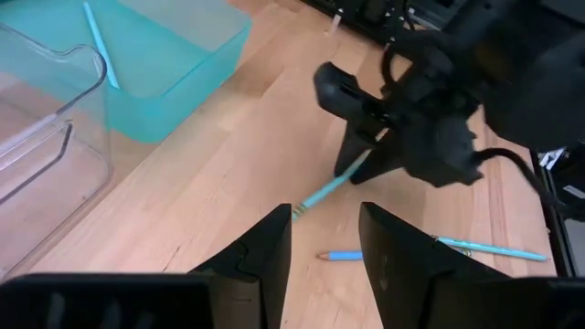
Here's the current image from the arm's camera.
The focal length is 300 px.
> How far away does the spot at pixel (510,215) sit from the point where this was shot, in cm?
The depth is 39.4 cm.
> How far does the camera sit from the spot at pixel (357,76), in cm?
Depth: 47.0 cm.
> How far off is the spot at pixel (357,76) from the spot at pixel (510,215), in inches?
About 11.5 in.
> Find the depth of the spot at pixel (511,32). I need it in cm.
18.7 cm from the camera.
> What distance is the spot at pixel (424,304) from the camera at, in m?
0.063 m or so.
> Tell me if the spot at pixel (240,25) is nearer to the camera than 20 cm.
No.
